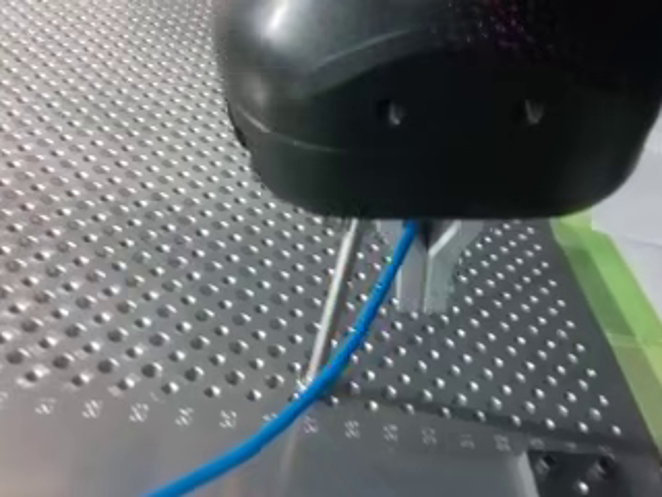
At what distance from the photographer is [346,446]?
0.30 meters

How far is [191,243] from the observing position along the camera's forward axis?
391 millimetres

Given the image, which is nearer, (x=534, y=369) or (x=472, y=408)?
(x=472, y=408)

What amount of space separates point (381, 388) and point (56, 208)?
0.22 m

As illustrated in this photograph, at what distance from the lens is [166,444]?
0.28 metres

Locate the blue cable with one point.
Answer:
(358, 332)

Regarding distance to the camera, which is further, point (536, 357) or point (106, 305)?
point (536, 357)

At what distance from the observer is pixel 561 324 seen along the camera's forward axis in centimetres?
40.1

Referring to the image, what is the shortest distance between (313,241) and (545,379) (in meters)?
0.17

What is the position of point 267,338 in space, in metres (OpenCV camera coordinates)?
(-0.034, 0.049, 0.344)

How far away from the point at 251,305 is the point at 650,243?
1.129ft

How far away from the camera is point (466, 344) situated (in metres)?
0.37

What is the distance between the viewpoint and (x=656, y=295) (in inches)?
17.62

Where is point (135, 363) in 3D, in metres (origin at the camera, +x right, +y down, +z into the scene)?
(-0.096, 0.057, 0.316)

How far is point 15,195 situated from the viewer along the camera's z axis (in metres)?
0.40

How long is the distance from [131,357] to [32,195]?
142 mm

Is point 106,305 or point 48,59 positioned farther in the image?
point 48,59

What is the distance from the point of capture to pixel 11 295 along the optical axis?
33.3 centimetres
